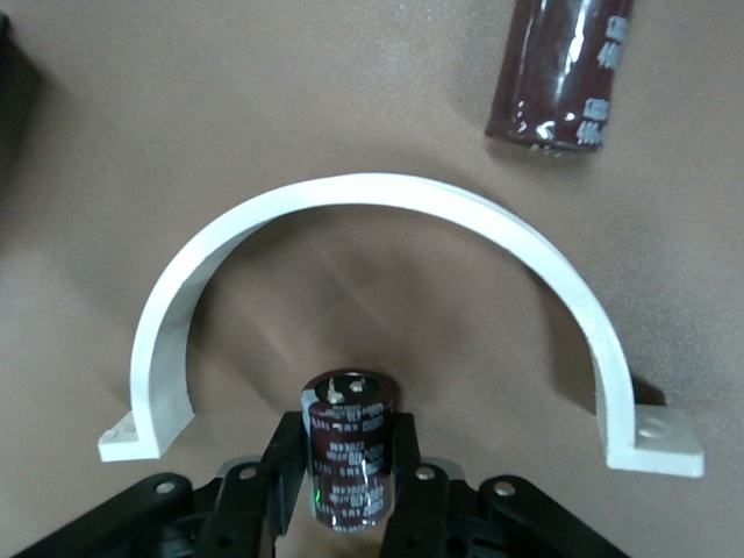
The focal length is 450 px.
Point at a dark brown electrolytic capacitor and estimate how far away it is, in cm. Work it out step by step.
Location: (349, 448)
Endpoints: (344, 532), (350, 370)
Size in pixels = √((350 − 344)² + (532 − 370)²) = 162 px
Actual size ≈ 5.1 cm
Depth = focal length × actual size ÷ size in pixels = 450 × 5.1 ÷ 162 = 14.2 cm
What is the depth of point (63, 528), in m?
0.095
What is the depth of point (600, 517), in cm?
16.5
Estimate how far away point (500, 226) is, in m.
0.117
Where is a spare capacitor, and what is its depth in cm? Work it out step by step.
Location: (565, 72)
Endpoints: (504, 56), (612, 80)
Size in pixels = √((612 − 504)² + (80 − 56)²) = 111 px
Actual size ≈ 2.6 cm
Depth = focal length × actual size ÷ size in pixels = 450 × 2.6 ÷ 111 = 10.5 cm
